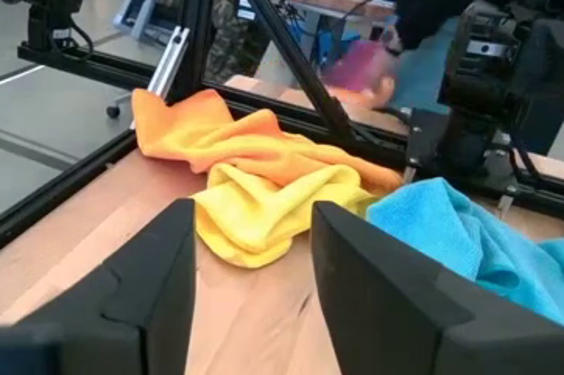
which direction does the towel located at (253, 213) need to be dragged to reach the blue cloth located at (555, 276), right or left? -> Right
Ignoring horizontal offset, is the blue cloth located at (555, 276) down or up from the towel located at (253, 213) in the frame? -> Down
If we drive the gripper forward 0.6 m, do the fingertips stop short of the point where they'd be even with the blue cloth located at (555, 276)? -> No
